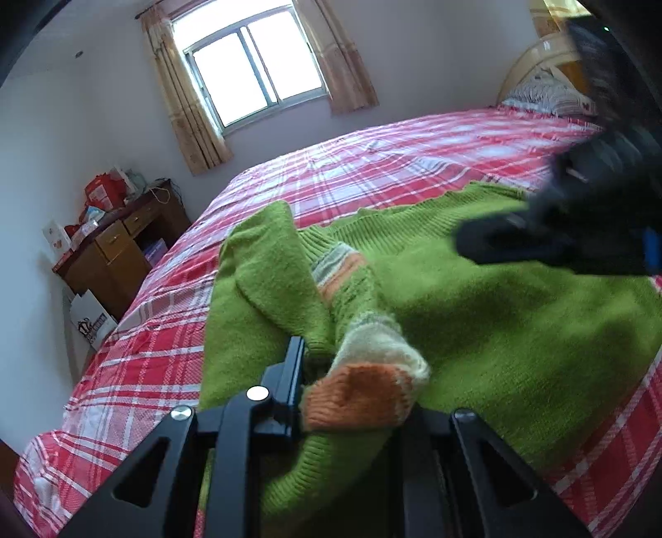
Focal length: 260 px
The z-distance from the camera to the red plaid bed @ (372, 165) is 47.2 cm.
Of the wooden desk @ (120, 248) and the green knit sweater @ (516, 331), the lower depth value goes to the green knit sweater.
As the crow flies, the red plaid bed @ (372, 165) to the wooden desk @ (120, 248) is 152.2 cm.
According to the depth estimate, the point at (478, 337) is 10.9 cm from the camera.
